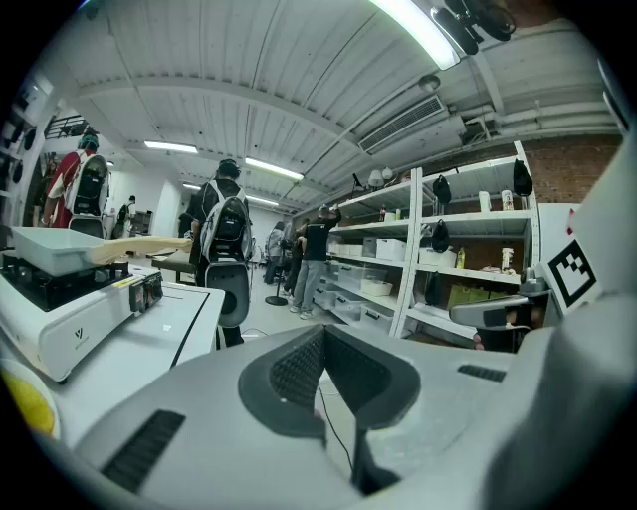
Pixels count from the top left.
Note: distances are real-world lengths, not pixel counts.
How far off is the spot at 372,123 from the spot at 413,311?
around 7.8 ft

Which has more distance from the camera: the spot at 315,281 or the spot at 435,273?
the spot at 315,281

please estimate depth for the spot at 413,311
around 3.8 ft

Is the camera closer to the spot at 253,138 than to the spot at 372,123?
no

For this image, determine the depth of the spot at 262,165.
around 8.6 ft

